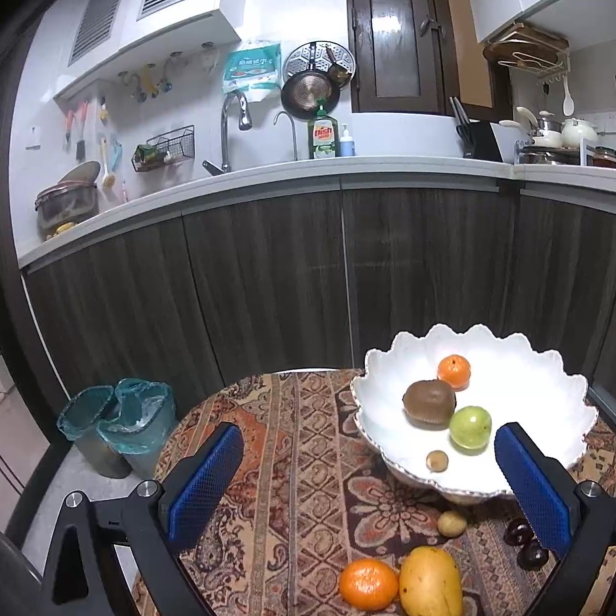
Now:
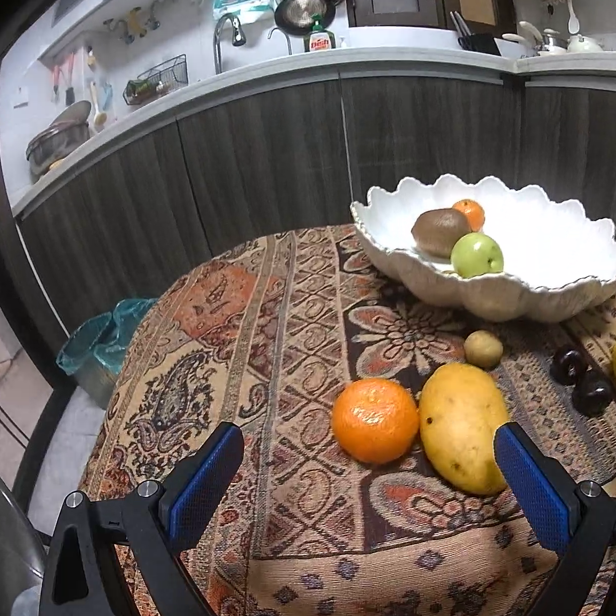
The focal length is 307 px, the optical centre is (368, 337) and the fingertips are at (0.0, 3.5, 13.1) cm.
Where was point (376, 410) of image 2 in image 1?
[369, 585]
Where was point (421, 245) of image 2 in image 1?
[411, 415]
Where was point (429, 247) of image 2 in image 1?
[418, 417]
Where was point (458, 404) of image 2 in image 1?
[425, 582]
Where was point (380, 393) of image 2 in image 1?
[372, 574]
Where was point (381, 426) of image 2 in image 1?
[372, 594]
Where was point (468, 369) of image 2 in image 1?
[435, 554]
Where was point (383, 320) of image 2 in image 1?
[375, 491]
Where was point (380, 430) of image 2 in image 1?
[371, 596]
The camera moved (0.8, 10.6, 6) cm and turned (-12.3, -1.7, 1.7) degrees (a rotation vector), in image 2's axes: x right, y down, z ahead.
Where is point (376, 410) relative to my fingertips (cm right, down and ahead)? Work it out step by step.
Same point in image 1: (369, 585)
Lens distortion: too large to triangulate
Depth by eye ~ 14.5 cm
Right of the camera = (x - centre x) * depth / focal length = (376 - 368) * 14.5 / 307 = 0.4 cm
Down from the camera = (y - centre y) * depth / focal length = (410 - 337) * 14.5 / 307 = 3.4 cm
Offset = (right, down, depth) - fingertips = (0.4, 3.4, 14.5) - (0.0, 3.5, 13.1) = (0.4, -0.1, 1.4) cm
Is that point where the fingertips would close? maybe
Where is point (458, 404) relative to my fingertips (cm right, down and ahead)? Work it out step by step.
Same point in image 1: (425, 582)
Lens distortion: too large to triangulate
Depth by eye ~ 14.4 cm
Right of the camera ~ 4.4 cm
Down from the camera ~ 3.3 cm
Offset = (right, down, depth) - fingertips = (4.4, 3.3, 14.4) - (0.0, 3.5, 13.1) = (4.4, -0.2, 1.3) cm
Is that point where the fingertips would close? maybe
